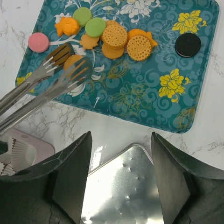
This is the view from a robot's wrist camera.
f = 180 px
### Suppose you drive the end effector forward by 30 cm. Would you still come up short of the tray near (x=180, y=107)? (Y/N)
N

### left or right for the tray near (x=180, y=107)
right

